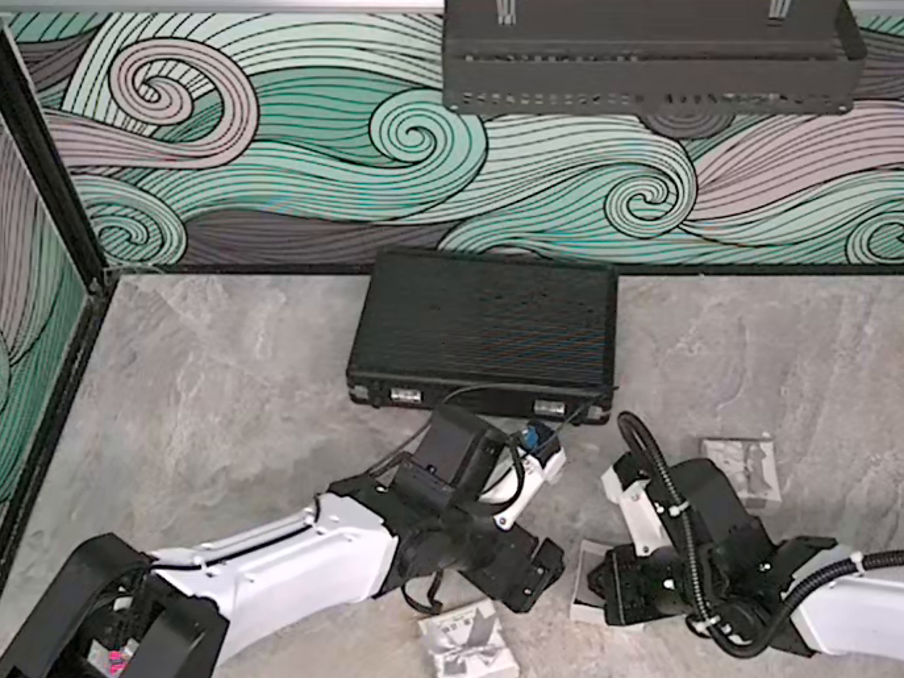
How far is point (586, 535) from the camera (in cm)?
99.1
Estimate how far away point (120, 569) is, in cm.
49.1
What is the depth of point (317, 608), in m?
0.596
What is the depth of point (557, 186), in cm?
119.2
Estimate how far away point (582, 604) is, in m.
0.910
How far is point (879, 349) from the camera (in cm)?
116.3
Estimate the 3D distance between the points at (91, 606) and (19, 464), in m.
0.712
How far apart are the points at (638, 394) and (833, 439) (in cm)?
22.3
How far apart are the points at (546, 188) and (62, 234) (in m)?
0.610
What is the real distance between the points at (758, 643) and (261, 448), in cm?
60.6
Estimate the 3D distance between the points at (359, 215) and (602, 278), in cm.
31.9
